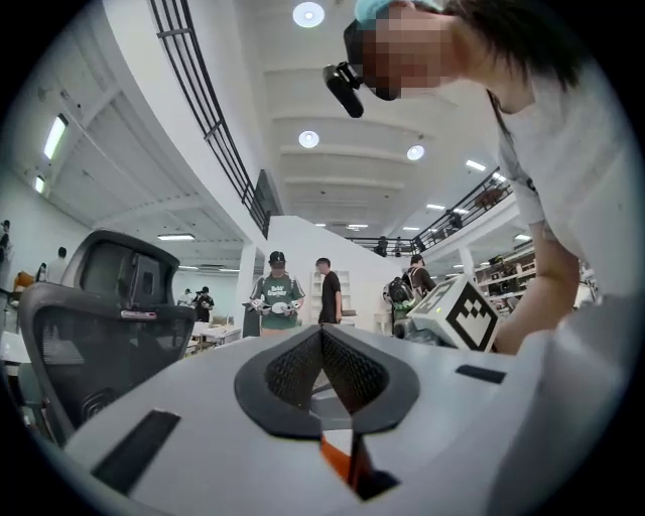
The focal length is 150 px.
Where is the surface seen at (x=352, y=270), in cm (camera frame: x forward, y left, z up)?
(394.0, -80.3, -39.1)

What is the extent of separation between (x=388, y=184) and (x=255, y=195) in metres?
4.58

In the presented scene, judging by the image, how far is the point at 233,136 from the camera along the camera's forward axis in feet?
7.14

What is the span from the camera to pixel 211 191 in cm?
165.6

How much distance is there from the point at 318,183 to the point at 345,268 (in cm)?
325.3

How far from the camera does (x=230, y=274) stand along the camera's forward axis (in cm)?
477.7

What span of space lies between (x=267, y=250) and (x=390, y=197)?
5042mm

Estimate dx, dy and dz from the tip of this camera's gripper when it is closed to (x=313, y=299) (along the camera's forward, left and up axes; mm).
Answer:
(3434, 193, -1000)

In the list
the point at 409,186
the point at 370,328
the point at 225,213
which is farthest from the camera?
the point at 409,186

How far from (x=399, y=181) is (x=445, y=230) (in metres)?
2.46

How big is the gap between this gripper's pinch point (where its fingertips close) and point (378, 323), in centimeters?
397.8

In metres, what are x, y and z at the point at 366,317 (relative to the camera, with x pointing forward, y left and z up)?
(3.525, -1.102, -1.540)

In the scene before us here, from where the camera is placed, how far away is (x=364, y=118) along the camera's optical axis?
3153mm

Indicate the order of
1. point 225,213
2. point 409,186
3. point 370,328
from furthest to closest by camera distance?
point 409,186
point 370,328
point 225,213

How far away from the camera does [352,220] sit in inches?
256.11

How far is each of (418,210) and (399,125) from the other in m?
3.26

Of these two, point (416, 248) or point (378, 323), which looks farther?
point (416, 248)

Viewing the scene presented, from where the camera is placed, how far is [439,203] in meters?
5.02

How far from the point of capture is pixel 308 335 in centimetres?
9.3

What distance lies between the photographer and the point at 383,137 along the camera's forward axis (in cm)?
359.8

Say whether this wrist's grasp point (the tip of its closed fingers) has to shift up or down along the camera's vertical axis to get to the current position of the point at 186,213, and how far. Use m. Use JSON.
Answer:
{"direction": "up", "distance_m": 0.865}

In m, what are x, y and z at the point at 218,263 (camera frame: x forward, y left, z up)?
(4.701, 3.593, -0.272)

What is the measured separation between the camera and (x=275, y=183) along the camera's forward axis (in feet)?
14.83

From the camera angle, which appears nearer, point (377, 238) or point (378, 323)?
point (378, 323)

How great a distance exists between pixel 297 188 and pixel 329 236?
8.139 feet

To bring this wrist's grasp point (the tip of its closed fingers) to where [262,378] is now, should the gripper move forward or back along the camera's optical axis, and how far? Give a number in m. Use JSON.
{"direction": "back", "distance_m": 0.061}

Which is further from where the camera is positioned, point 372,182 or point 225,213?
point 372,182
